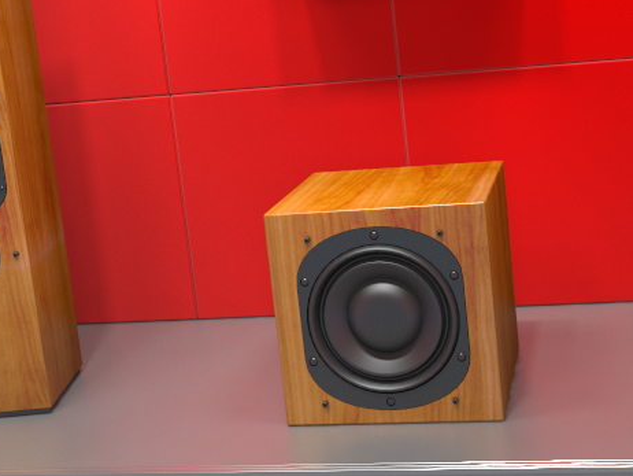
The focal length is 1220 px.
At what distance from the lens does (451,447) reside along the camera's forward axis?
1885mm

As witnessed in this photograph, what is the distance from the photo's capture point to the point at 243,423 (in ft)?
6.85

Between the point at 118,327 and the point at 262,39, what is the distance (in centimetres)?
72

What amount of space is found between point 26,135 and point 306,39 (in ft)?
2.04

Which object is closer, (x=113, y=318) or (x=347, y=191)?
(x=347, y=191)

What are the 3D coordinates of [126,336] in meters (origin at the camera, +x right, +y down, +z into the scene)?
(-0.41, 0.21, 2.65)

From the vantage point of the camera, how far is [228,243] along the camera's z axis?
2.66 m

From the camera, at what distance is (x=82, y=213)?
2.72 metres

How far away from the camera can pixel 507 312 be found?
2115mm

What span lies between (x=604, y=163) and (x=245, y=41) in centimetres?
78

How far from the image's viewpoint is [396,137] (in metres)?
2.51

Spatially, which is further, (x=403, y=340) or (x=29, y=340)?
(x=29, y=340)

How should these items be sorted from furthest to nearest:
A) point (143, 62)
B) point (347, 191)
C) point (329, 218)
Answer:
point (143, 62)
point (347, 191)
point (329, 218)

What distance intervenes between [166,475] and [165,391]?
381 millimetres

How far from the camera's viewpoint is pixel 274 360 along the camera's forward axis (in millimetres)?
2389

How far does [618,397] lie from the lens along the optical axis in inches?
78.8

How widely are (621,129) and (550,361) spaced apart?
52cm

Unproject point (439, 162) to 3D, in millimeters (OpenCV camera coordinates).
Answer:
(254, -156, 2503)

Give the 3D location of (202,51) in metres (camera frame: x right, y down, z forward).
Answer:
(-0.24, -0.39, 2.56)

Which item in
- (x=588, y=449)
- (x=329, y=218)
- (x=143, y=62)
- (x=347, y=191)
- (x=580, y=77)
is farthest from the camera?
(x=143, y=62)

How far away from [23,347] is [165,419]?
29cm

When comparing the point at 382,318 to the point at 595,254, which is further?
the point at 595,254

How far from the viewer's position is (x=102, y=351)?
2569 mm
